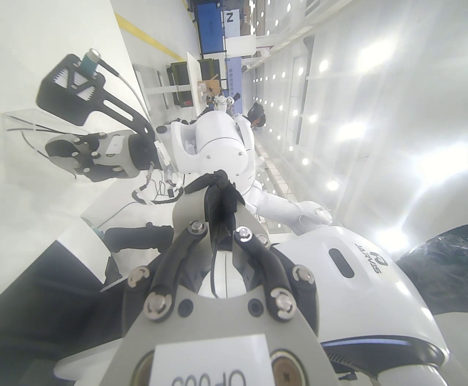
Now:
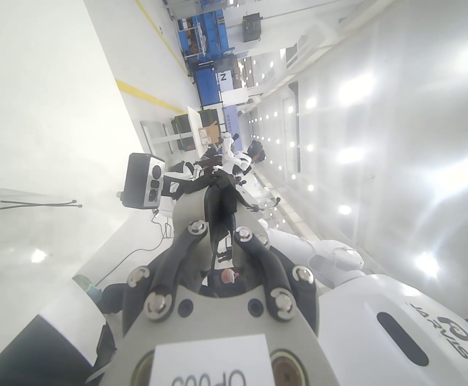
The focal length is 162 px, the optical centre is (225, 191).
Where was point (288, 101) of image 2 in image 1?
[299, 60]
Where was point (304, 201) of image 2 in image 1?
[297, 173]
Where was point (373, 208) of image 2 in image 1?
[358, 185]
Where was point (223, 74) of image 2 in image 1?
[229, 14]
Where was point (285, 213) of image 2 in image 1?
[276, 184]
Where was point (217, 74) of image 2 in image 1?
[223, 13]
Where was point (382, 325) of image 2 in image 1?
[331, 257]
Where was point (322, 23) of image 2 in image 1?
out of view
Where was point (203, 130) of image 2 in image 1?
[202, 84]
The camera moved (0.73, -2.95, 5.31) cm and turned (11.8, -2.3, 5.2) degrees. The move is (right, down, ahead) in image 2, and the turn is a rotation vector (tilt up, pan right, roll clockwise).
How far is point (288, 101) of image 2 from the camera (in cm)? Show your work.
In image 1: (299, 60)
Lens distortion: small
Corrected for the turn = (299, 60) rotated by (-11.8, 2.3, -5.2) degrees = (287, 101)
Shift in x = 287 - 288 = -1 px, too small to triangulate
Depth by eye ~ 606.8 cm
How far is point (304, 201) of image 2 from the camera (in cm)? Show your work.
In image 1: (297, 173)
Lens distortion: small
Corrected for the turn = (297, 173) rotated by (-11.8, 2.3, -5.2) degrees = (304, 200)
Shift in y = 200 - 201 = -1 px, too small to triangulate
Depth by eye ~ 598.2 cm
